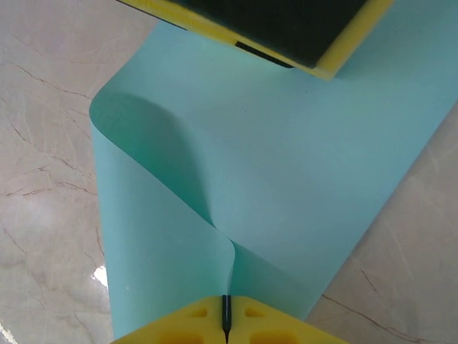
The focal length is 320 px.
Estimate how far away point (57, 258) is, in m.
0.116
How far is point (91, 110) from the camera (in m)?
0.116
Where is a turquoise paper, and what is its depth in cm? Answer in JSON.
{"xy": [247, 169], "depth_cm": 9.8}
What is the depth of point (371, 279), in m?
0.087
